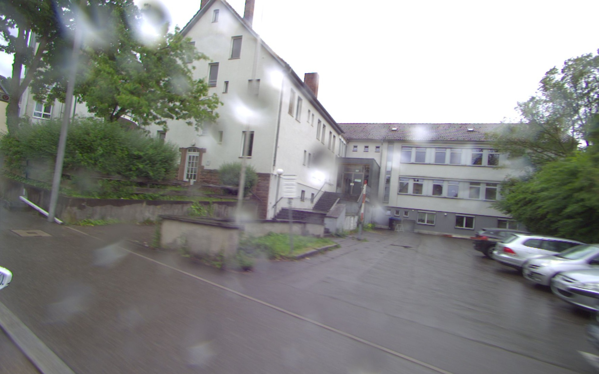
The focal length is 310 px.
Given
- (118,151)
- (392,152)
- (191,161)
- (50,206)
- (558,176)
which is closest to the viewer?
(50,206)

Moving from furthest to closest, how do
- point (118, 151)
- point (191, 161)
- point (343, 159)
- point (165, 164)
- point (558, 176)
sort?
1. point (343, 159)
2. point (191, 161)
3. point (558, 176)
4. point (165, 164)
5. point (118, 151)

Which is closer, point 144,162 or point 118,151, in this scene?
point 118,151

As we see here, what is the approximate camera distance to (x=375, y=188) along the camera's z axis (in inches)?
1289

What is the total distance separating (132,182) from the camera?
1011 cm

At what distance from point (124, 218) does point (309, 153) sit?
54.5ft

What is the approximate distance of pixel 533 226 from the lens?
796 inches

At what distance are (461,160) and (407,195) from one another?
640 centimetres

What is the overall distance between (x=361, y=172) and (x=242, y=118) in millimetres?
19524

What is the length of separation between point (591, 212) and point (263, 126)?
16.4 meters

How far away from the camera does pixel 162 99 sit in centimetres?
1136

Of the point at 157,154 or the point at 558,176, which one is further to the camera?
the point at 558,176

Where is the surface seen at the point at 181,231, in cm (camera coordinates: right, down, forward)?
(-263, 77, 680)

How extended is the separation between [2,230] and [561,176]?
2211cm

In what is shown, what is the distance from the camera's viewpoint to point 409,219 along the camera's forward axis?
1309 inches

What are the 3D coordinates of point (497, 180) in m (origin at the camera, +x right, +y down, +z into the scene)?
(19.52, -1.40, 30.63)

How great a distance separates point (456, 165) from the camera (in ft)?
105

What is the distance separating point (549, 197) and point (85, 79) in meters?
20.4

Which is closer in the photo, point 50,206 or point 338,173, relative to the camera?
point 50,206

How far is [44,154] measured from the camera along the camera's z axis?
9.59 metres

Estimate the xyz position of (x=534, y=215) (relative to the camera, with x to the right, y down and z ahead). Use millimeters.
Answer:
(14108, 1168, 18573)

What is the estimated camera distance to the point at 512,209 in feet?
81.7

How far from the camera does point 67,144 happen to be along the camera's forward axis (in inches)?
347
